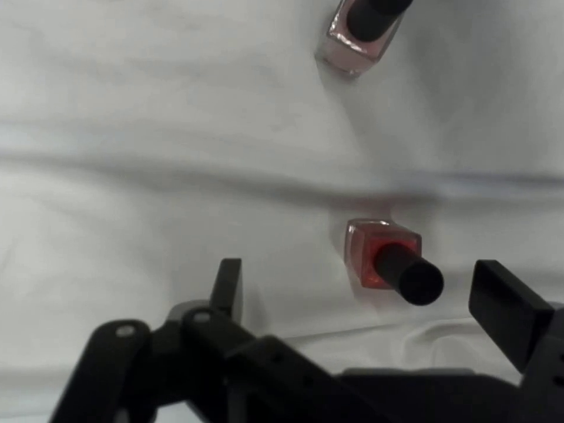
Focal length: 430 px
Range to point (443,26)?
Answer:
around 22.9 centimeters
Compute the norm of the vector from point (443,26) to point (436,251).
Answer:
around 12.1 centimeters
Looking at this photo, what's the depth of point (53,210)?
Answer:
around 23.1 centimeters
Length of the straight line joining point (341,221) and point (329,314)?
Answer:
around 5.3 centimeters
